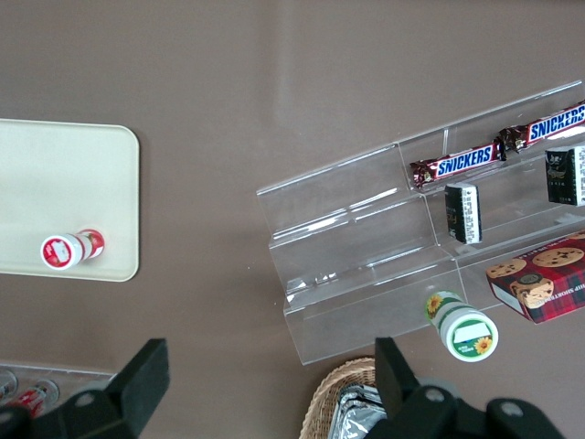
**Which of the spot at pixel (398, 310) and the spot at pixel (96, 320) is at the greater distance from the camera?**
spot at pixel (96, 320)

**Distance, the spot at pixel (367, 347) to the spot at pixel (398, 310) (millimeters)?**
129

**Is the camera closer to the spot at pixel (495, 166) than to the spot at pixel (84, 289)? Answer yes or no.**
Yes

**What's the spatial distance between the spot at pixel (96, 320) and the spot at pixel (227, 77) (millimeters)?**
473

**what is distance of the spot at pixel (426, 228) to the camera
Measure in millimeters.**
588

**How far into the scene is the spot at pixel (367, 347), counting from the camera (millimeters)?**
601

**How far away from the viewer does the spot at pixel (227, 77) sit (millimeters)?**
564

